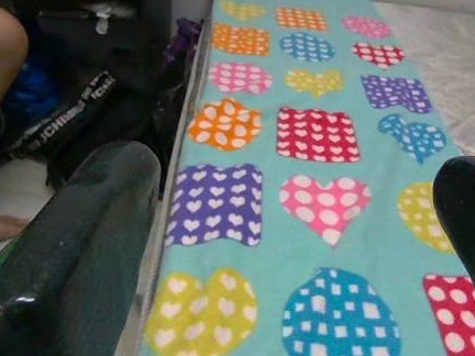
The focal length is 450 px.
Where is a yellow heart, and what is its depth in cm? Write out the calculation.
Location: (196, 325)
Opposite edges: (154, 351), (243, 277)
Span in pixels = √((243 − 154)² + (351 − 277)²) = 116 px
Real span ≈ 11.7 cm
Distance from the camera = focal length × real span / span in pixels = 450 × 11.7 / 116 = 45.4 cm
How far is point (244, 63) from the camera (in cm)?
91.7
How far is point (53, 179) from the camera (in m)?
1.097
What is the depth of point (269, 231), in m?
0.562
